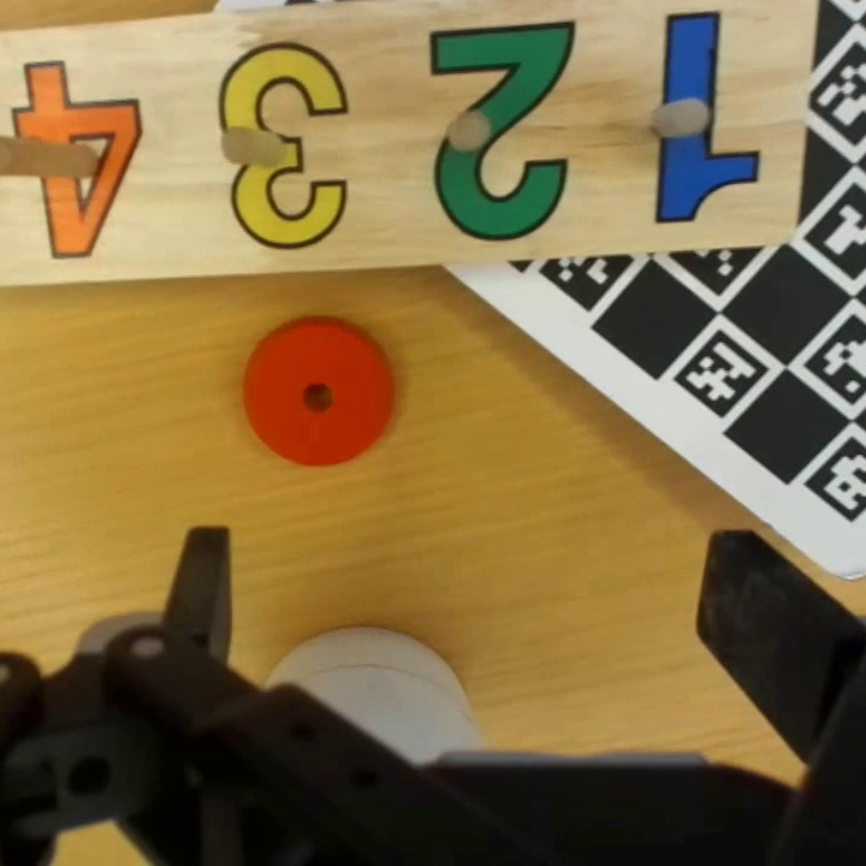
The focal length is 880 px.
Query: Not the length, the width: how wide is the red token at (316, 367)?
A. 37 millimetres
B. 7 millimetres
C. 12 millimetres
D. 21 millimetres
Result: A.
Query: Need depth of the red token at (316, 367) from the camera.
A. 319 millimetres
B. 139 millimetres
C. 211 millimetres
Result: C.
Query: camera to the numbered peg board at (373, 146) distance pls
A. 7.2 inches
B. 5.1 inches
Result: A.
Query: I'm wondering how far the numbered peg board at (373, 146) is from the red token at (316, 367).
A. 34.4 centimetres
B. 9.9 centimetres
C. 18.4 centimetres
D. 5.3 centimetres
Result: D.
